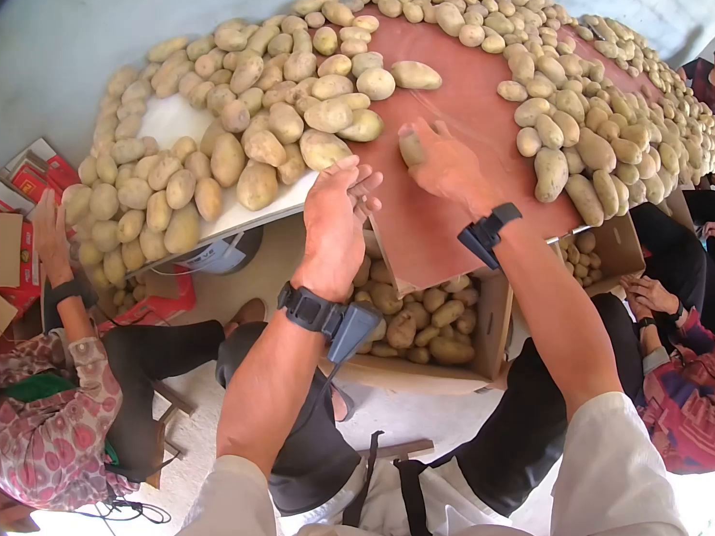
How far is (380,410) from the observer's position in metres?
0.779

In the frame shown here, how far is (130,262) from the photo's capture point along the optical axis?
1.383 feet

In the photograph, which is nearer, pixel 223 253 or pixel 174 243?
pixel 174 243

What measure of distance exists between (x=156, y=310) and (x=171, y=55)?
0.673 metres

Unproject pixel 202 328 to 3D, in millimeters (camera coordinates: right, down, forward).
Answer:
(-428, 168, 725)

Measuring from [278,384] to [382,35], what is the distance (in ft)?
2.371

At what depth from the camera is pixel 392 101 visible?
1.586ft

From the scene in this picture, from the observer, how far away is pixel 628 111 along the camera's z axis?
384 millimetres

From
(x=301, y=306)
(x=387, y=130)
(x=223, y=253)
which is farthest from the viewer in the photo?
(x=223, y=253)

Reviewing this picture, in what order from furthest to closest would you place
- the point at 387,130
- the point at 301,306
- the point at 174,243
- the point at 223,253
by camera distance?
the point at 223,253, the point at 387,130, the point at 174,243, the point at 301,306

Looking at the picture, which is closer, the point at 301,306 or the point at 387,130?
the point at 301,306

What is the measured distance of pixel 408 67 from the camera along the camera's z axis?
1.471ft

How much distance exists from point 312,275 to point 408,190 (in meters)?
0.263

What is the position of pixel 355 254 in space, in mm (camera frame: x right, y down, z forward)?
(-2, -14, 312)

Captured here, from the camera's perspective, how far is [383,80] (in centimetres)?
42.7

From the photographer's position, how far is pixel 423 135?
372mm

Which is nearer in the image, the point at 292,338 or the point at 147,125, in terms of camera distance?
the point at 292,338

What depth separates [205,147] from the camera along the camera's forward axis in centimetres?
44.5

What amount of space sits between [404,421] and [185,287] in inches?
29.74

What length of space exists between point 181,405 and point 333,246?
0.858 meters

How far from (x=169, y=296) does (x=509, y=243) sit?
0.806 metres

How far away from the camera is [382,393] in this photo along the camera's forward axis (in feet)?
2.557

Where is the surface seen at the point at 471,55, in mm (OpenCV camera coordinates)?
(259, -498, 521)
